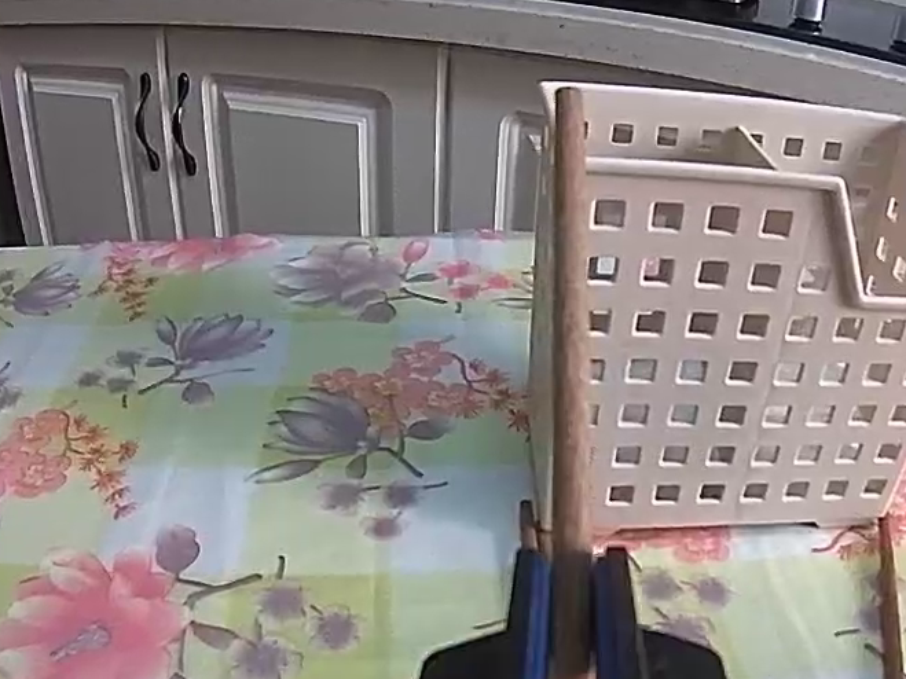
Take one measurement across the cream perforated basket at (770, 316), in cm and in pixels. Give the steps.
Real span ≈ 16.1 cm
Opposite edges: (774, 101), (783, 521)
Span in the image = √((783 − 774)² + (521 − 101)²) = 420 px
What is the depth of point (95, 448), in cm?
32.7
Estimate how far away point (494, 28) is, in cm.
73.6
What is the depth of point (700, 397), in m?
0.281
